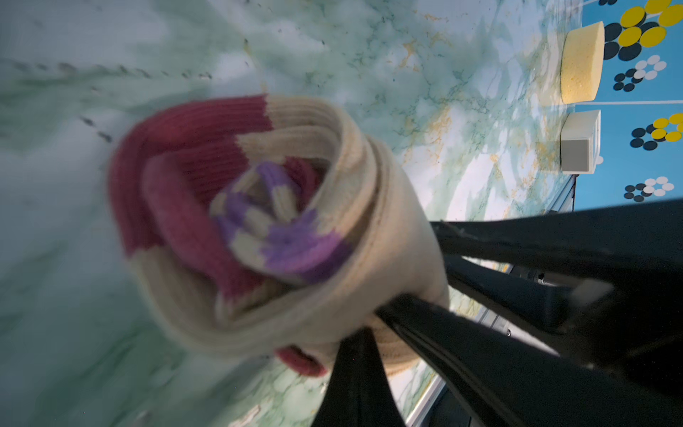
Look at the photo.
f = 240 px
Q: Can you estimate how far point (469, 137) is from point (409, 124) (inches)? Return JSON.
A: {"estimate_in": 3.0}
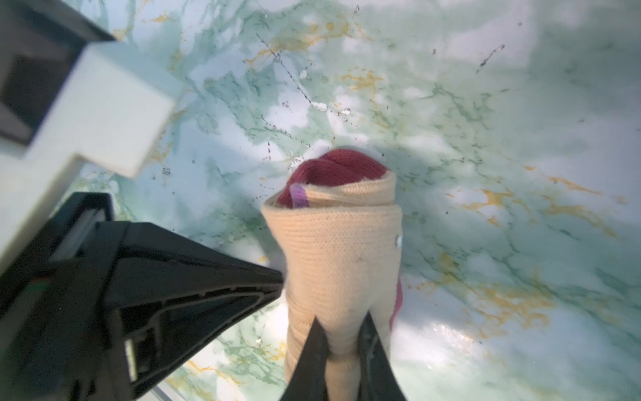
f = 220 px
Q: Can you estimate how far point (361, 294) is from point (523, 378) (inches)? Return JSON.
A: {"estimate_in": 3.8}
